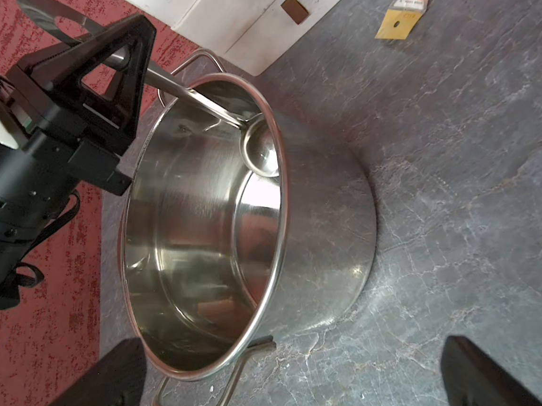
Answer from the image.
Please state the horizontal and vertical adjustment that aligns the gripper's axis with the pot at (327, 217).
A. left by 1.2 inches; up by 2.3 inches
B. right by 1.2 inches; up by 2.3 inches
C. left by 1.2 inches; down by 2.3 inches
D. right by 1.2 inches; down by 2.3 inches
D.

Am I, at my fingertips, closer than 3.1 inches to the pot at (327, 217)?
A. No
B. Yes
A.

